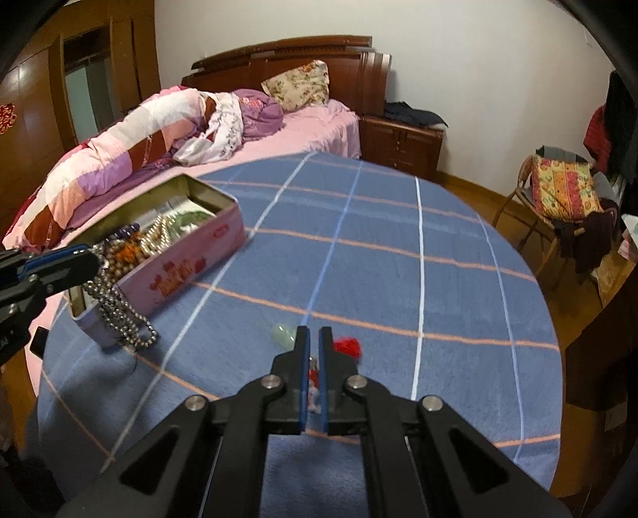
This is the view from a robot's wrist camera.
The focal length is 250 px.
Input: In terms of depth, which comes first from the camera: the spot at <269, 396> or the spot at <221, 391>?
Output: the spot at <269, 396>
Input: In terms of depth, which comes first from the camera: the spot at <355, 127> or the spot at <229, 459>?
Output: the spot at <229, 459>
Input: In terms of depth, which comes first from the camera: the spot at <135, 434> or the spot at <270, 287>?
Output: the spot at <135, 434>
